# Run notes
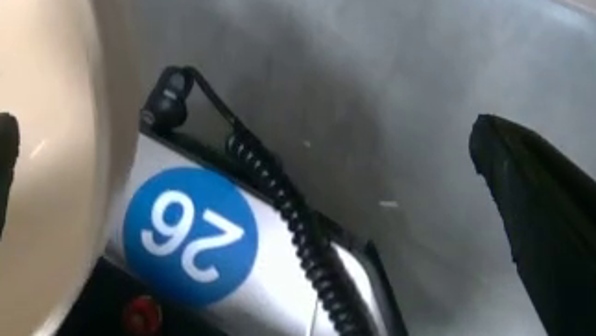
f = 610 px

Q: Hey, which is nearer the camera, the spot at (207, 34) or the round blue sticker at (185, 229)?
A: Closer: the round blue sticker at (185, 229)
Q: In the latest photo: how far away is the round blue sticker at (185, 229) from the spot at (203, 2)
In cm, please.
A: Estimated: 31.5 centimeters.
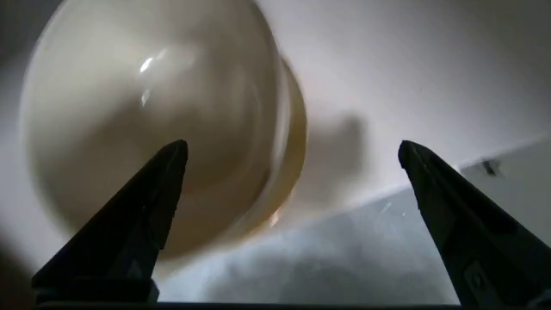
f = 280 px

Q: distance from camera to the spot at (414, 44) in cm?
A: I'd say 16.7 centimeters.
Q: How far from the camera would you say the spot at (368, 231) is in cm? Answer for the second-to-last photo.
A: I'd say 66.0 centimeters.
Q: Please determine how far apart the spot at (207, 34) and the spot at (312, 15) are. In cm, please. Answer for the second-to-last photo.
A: The distance is about 11.4 centimeters.
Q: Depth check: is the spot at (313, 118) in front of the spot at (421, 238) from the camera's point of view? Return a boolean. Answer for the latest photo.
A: True
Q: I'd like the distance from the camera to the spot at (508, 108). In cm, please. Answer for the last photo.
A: Around 15.2 centimeters.
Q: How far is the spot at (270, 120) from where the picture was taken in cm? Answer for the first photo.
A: The spot at (270, 120) sits about 65.5 centimeters away.
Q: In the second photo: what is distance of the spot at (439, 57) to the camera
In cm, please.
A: The camera is 16.3 centimeters from the spot at (439, 57).
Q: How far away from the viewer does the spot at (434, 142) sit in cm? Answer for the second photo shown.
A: About 16.3 centimeters.
